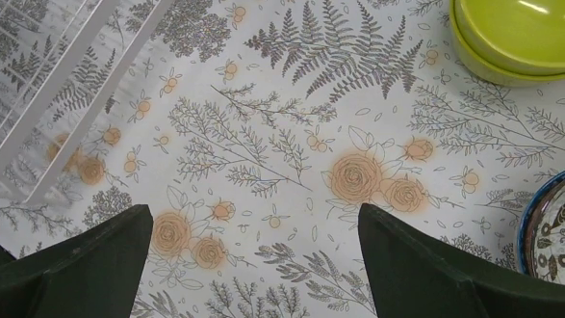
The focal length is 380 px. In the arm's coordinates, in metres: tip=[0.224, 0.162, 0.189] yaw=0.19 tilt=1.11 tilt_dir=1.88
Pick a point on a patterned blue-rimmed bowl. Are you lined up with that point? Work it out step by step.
Patterned blue-rimmed bowl: at (540, 237)
Spot straight below the gripper: (304, 233)
Gap right in the picture ≈ 0.158 m
Gap up in the picture ≈ -0.006 m
Picture right, in the arm's axes = (cos(yaw), sin(yaw)) = (cos(0.19), sin(0.19)) = (0.982, 0.189)
Picture up, in the arm's axes = (-sin(yaw), cos(yaw)) = (-0.189, 0.982)
Move = gap right * picture right + gap up * picture up = 0.158 * (0.982, 0.189) + (-0.006) * (-0.189, 0.982) = (0.156, 0.024) m
Goal = tip + move = (0.224, 0.162) + (0.156, 0.024) = (0.380, 0.186) m
Length of the move = sqrt(0.156^2 + 0.024^2) = 0.158 m
Lined up (within 0.02 m)? 0.158 >= 0.02, so no
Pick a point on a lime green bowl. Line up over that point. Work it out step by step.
Lime green bowl: at (510, 6)
Spot straight below the gripper: (304, 233)
Gap right in the picture ≈ 0.161 m
Gap up in the picture ≈ 0.164 m
Picture right, in the arm's axes = (cos(yaw), sin(yaw)) = (cos(0.19), sin(0.19)) = (0.982, 0.189)
Picture up, in the arm's axes = (-sin(yaw), cos(yaw)) = (-0.189, 0.982)
Move = gap right * picture right + gap up * picture up = 0.161 * (0.982, 0.189) + 0.164 * (-0.189, 0.982) = (0.127, 0.191) m
Goal = tip + move = (0.224, 0.162) + (0.127, 0.191) = (0.351, 0.353) m
Length of the move = sqrt(0.127^2 + 0.191^2) = 0.229 m
Lined up before the move (within 0.02 m)? 0.229 >= 0.02, so no
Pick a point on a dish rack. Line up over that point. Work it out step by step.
Dish rack: at (13, 141)
Spot straight below the gripper: (304, 233)
Gap right in the picture ≈ -0.194 m
Gap up in the picture ≈ 0.060 m
Picture right, in the arm's axes = (cos(yaw), sin(yaw)) = (cos(0.19), sin(0.19)) = (0.982, 0.189)
Picture up, in the arm's axes = (-sin(yaw), cos(yaw)) = (-0.189, 0.982)
Move = gap right * picture right + gap up * picture up = -0.194 * (0.982, 0.189) + 0.060 * (-0.189, 0.982) = (-0.202, 0.022) m
Goal = tip + move = (0.224, 0.162) + (-0.202, 0.022) = (0.022, 0.184) m
Length of the move = sqrt((-0.202)^2 + 0.022^2) = 0.203 m
Lined up before the move (within 0.02 m)? 0.203 >= 0.02, so no
